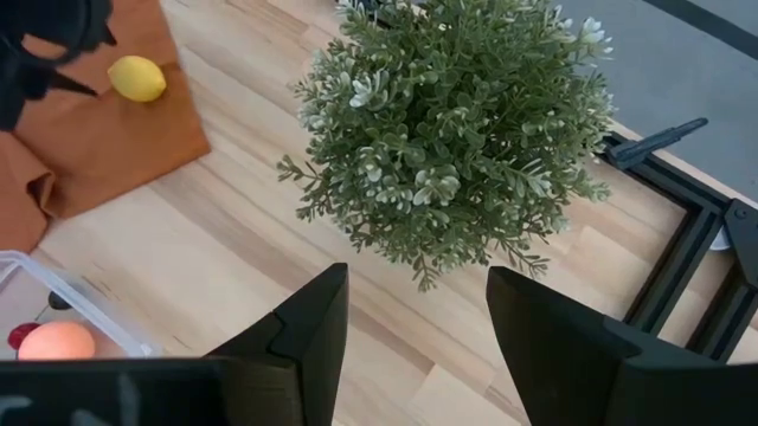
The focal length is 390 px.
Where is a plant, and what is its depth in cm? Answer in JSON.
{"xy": [456, 124], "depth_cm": 17.1}
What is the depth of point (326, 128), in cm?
18.9
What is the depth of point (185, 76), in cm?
40.8
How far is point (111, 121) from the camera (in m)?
0.401
